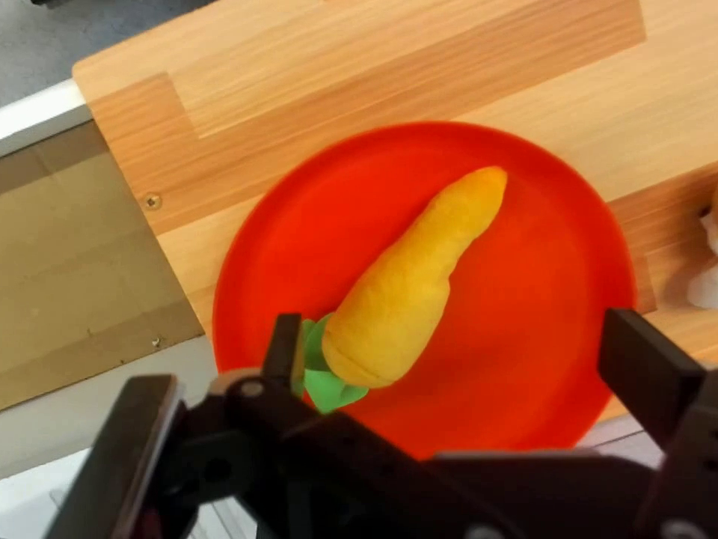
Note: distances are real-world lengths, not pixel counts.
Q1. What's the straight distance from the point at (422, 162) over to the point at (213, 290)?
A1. 11.9cm.

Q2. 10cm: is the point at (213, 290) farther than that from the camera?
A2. Yep.

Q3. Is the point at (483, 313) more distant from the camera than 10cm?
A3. Yep.

